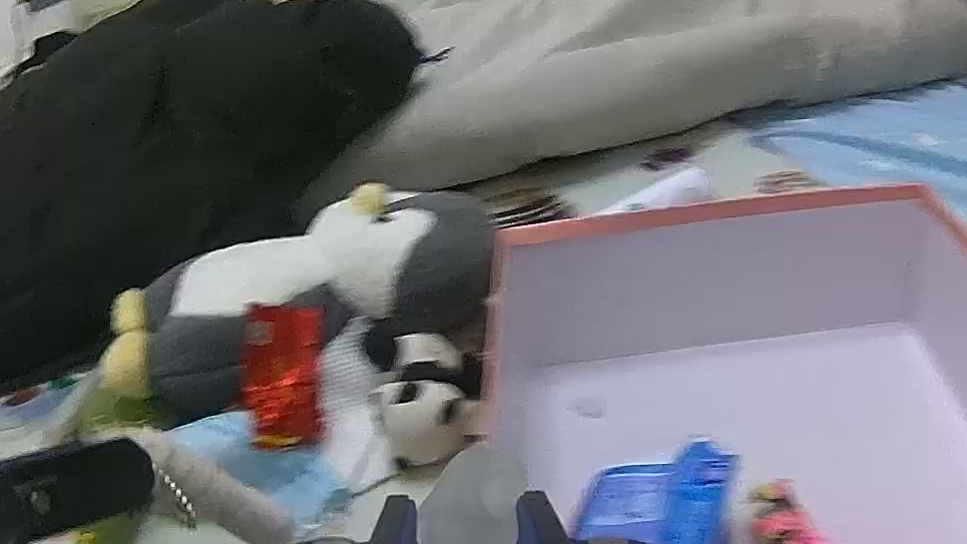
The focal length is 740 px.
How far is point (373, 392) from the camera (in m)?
0.489
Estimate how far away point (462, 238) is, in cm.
56.6
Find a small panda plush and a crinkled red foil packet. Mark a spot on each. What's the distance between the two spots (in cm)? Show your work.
Small panda plush: pixel (428, 399), depth ≈ 47.7 cm
Crinkled red foil packet: pixel (284, 336), depth ≈ 52.1 cm
Difference across the image ≈ 11.3 cm
Depth difference = 52.1 − 47.7 = 4.4 cm
Total distance = √(difference across the image² + depth difference²) = √(11.3² + 4.4²) = 12.1 cm
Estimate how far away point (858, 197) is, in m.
0.454
